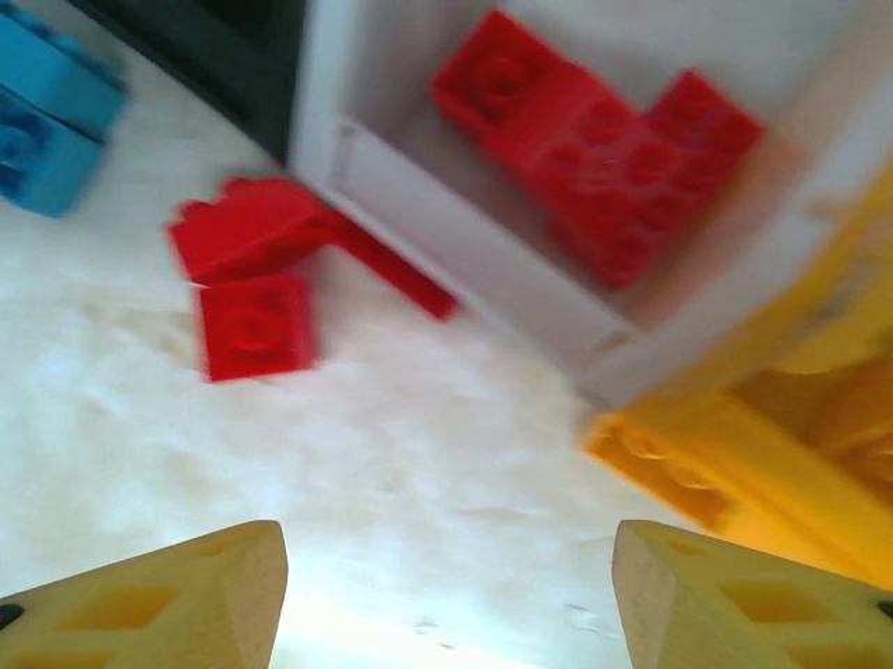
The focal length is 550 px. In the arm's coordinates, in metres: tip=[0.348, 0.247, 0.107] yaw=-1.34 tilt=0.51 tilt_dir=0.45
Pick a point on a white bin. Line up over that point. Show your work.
White bin: pixel (461, 237)
Spot straight below the gripper: (482, 456)
Offset right in the image ≈ -0.003 m
Offset up in the image ≈ 0.066 m
Image right, in the arm's axes = (cos(yaw), sin(yaw)) = (cos(-1.34), sin(-1.34)) = (0.229, -0.973)
Image up, in the arm's axes = (-sin(yaw), cos(yaw)) = (0.973, 0.229)
Move = offset right × image right + offset up × image up = -0.003 × (0.229, -0.973) + 0.066 × (0.973, 0.229) = (0.064, 0.018) m
Goal = tip + move = (0.348, 0.247) + (0.064, 0.018) = (0.412, 0.265) m
Length of the move = √(0.064² + 0.018²) = 0.066 m
Lined up to begin with (within 0.02 m)? 0.066 ≥ 0.02, so no
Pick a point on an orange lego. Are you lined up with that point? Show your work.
Orange lego: pixel (670, 466)
Spot straight below the gripper: (482, 456)
Offset right in the image ≈ 0.057 m
Offset up in the image ≈ 0.001 m
Image right, in the arm's axes = (cos(yaw), sin(yaw)) = (cos(-1.34), sin(-1.34)) = (0.229, -0.973)
Image up, in the arm's axes = (-sin(yaw), cos(yaw)) = (0.973, 0.229)
Move = offset right × image right + offset up × image up = 0.057 × (0.229, -0.973) + 0.001 × (0.973, 0.229) = (0.014, -0.055) m
Goal = tip + move = (0.348, 0.247) + (0.014, -0.055) = (0.362, 0.192) m
Length of the move = √(0.014² + (-0.055)²) = 0.057 m
Lined up (within 0.02 m)? 0.057 ≥ 0.02, so no
